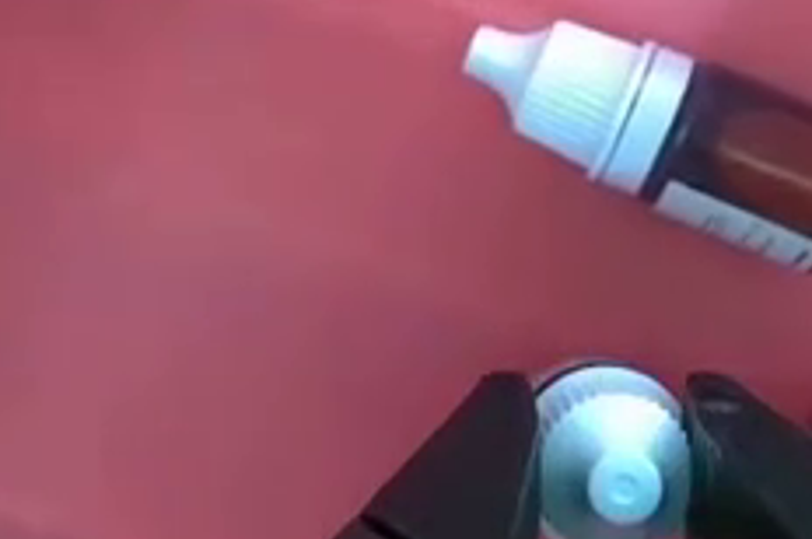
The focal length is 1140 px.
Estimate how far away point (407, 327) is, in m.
0.144
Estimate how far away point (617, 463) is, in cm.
9.9
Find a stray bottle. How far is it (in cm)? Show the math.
Pixel: (750, 166)
Endpoints: (634, 195), (692, 60)
Size in the image = √((692 - 634)² + (195 - 60)²) = 147 px
Actual size ≈ 1.7 cm
Depth = focal length · actual size / size in the image = 1140 · 1.7 / 147 = 13.2 cm
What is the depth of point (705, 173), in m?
0.130
